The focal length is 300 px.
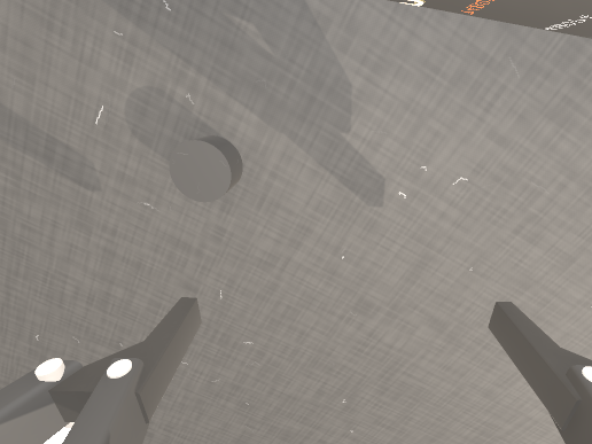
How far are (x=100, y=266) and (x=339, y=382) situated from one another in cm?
12.0

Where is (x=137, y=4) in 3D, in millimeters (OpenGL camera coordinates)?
(-46, 64, -94)

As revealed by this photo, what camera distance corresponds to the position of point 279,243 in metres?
0.118

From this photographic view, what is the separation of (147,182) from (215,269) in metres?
0.041

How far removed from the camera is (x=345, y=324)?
129 mm

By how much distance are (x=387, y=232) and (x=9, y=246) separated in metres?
0.154

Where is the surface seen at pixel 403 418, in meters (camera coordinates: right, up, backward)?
(0.056, -0.101, -0.147)

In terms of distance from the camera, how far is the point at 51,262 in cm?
13.4

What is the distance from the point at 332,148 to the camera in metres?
0.102

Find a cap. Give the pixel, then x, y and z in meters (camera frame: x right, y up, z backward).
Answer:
(205,168), at (-0.028, 0.017, -0.096)

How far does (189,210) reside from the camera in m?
0.117

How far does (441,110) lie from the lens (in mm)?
93

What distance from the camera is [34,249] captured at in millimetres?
132

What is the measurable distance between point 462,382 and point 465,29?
0.145m

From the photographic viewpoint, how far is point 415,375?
0.136m
